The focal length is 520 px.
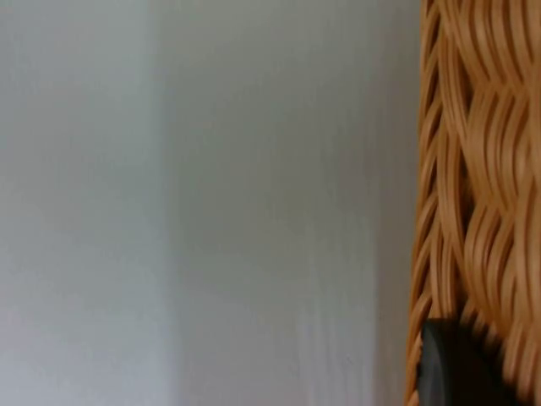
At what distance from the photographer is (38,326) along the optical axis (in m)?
0.156

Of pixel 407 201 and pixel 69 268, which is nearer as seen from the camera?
pixel 69 268

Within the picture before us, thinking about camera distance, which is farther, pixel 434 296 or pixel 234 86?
pixel 234 86

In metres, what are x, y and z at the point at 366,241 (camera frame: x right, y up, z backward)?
(0.033, -0.011, -0.188)

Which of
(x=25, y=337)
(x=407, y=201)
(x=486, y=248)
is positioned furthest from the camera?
(x=407, y=201)

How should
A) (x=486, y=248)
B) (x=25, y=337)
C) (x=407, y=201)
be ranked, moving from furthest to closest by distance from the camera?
(x=407, y=201) > (x=25, y=337) > (x=486, y=248)

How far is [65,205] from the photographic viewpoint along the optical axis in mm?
155

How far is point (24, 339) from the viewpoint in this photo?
155 mm

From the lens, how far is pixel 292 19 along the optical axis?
0.172 metres

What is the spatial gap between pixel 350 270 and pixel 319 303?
0.65 inches

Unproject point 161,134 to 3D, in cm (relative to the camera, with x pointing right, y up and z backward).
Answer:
(-3.5, 2.4, -16.2)

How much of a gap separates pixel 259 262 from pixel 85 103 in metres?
0.074

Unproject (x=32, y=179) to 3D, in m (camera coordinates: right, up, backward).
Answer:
(-0.070, 0.009, -0.152)

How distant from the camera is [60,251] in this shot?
156 mm

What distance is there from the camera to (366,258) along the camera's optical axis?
18.8 cm

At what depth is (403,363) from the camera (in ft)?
0.638

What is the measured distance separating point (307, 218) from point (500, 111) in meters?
0.091

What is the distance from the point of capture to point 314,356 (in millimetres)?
184

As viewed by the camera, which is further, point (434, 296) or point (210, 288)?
point (210, 288)

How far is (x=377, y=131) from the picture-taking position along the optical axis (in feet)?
0.607

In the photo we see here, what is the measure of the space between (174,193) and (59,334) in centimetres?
5.5

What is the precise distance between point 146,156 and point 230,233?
0.036 metres
